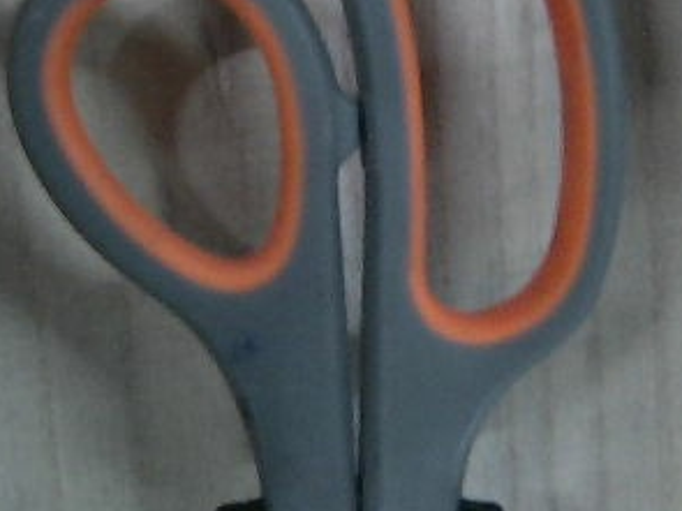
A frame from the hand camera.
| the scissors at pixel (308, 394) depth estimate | 140 millimeters. |
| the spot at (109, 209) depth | 131 millimeters. |
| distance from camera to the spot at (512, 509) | 177 millimeters. |
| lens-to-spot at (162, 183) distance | 160 millimeters. |
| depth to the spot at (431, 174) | 165 millimeters. |
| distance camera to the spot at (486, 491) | 176 millimeters. |
